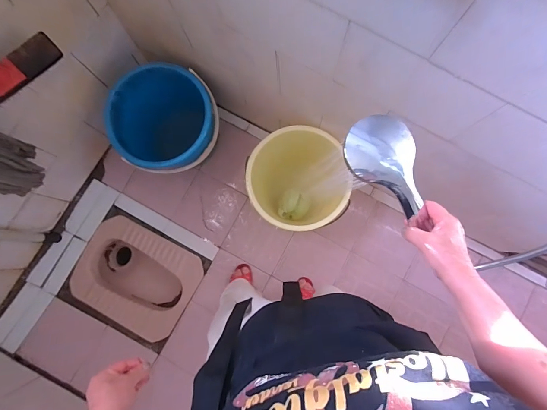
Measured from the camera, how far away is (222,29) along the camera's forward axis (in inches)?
30.65

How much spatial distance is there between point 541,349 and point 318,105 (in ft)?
2.446

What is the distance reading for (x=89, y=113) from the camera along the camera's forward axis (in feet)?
3.902

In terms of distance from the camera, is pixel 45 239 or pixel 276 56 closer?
pixel 276 56

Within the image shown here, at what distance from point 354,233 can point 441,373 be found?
106.6 centimetres

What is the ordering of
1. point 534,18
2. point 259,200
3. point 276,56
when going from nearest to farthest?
1. point 534,18
2. point 276,56
3. point 259,200

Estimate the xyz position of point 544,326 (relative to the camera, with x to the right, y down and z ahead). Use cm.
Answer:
(113.2, 50.6, 122.5)

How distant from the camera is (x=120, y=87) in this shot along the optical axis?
1.086 metres

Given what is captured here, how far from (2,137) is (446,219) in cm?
102.6

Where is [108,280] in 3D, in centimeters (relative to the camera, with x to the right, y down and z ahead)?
(-70.2, 32.2, 137.9)

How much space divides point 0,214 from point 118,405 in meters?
0.936

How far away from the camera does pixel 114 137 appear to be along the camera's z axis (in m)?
1.069

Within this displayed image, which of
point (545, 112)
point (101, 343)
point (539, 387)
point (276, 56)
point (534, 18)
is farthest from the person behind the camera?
point (101, 343)

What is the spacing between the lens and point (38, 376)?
3.863ft

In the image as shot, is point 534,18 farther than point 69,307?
No

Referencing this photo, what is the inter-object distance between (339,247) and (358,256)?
0.290 ft

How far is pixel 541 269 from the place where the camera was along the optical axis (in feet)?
3.923

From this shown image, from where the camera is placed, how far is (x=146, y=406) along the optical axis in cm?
121.3

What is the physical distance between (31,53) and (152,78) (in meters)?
0.419

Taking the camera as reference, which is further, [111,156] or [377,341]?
[111,156]

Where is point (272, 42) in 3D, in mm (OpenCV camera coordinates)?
(-1, -380, 729)

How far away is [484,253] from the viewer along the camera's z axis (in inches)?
46.34

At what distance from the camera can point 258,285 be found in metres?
1.289
